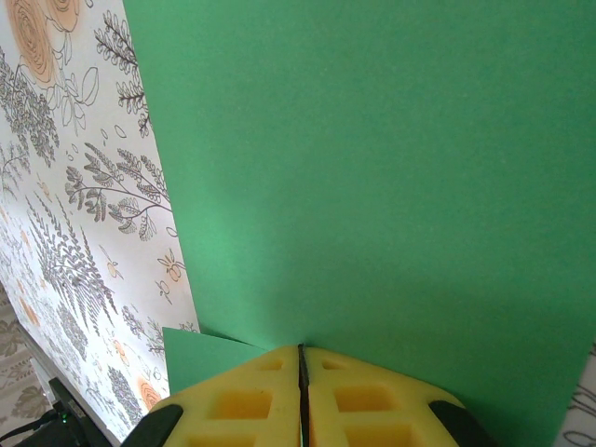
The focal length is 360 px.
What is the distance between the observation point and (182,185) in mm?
100

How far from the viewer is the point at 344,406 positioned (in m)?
0.071

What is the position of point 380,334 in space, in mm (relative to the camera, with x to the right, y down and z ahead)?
(16, 22, 71)

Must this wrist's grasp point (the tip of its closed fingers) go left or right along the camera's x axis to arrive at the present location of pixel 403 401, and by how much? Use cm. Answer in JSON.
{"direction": "right", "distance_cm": 1.7}

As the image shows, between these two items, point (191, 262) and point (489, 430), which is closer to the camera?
point (489, 430)

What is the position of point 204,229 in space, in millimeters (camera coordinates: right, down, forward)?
(-26, 2, 98)

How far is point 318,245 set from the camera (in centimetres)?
7.4

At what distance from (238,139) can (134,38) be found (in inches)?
1.79

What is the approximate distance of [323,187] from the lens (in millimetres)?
68

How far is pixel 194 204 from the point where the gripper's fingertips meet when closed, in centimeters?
5.1

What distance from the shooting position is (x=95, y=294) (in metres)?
0.208

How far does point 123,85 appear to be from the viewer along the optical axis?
10.7 cm

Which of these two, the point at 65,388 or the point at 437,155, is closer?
the point at 437,155

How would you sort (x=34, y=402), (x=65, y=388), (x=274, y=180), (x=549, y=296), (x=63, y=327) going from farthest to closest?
(x=34, y=402) → (x=65, y=388) → (x=63, y=327) → (x=274, y=180) → (x=549, y=296)

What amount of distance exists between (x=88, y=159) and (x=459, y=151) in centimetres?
14.5

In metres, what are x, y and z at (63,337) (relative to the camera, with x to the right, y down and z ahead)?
(-0.221, 0.107, 0.336)

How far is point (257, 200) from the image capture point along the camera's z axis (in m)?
0.081

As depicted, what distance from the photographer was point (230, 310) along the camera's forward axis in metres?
0.104

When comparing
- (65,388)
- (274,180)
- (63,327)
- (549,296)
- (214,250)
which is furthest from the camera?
(65,388)

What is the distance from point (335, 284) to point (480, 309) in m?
0.028

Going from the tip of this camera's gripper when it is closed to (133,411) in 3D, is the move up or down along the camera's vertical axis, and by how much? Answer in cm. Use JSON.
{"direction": "down", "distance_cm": 9.3}

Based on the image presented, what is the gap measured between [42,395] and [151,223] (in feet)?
2.569

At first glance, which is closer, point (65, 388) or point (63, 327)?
point (63, 327)

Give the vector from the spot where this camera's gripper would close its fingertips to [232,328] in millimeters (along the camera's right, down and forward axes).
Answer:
(-21, -5, 14)

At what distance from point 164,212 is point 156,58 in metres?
0.047

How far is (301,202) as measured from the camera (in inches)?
2.86
